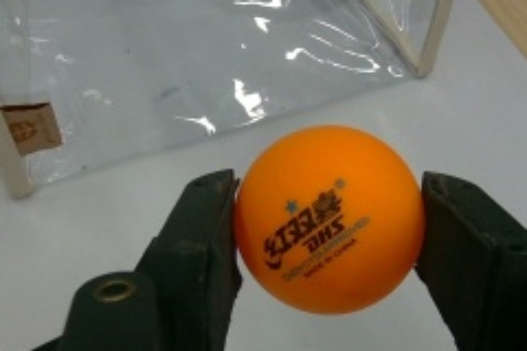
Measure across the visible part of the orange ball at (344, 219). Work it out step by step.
Real size ≈ 3.5 cm
Edges: (236, 219), (422, 219)
Size in the image = 422 − 236 = 186 px
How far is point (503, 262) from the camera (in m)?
0.069
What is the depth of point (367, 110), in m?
0.288
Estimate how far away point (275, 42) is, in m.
0.299
